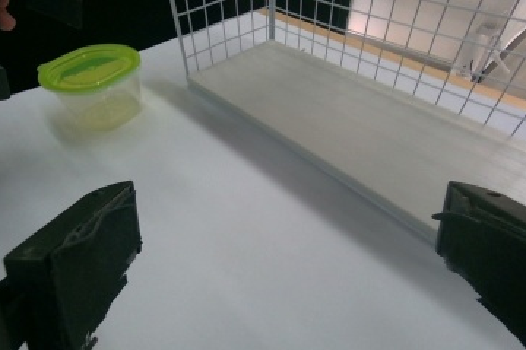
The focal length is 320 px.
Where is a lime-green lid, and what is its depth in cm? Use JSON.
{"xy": [82, 72], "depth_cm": 33.6}
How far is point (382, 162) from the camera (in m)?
0.283
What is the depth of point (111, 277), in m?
0.075
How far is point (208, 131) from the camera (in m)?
0.350
